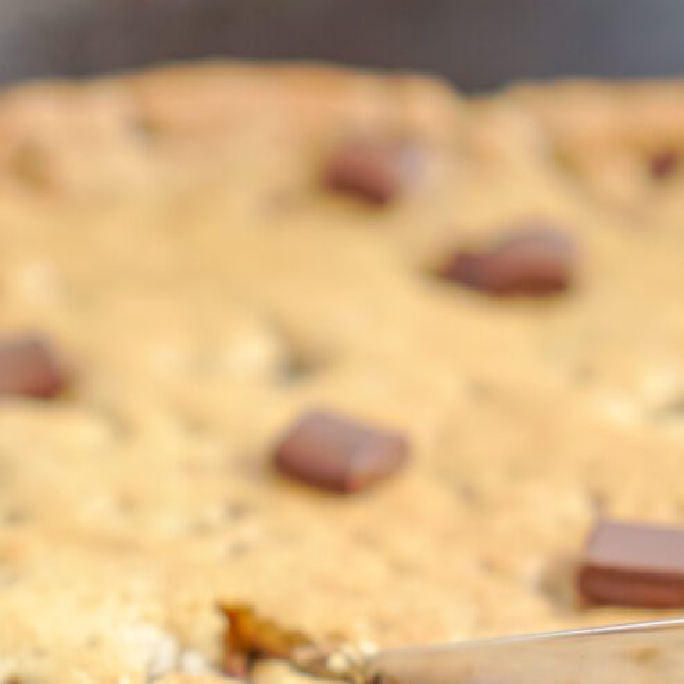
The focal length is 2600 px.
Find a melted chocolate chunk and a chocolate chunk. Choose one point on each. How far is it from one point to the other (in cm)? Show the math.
Melted chocolate chunk: pixel (644, 565), depth: about 23.0 cm
Chocolate chunk: pixel (518, 262), depth: about 27.7 cm
Offset in the image plane: about 3.6 cm
Depth offset = 27.7 - 23.0 = 4.7 cm
Straight-line distance = sqrt(offset in the image plane^2 + depth offset^2) = sqrt(3.6^2 + 4.7^2) = 5.9 cm
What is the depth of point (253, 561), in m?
0.237
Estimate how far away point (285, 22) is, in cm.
31.0
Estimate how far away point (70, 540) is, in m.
0.239
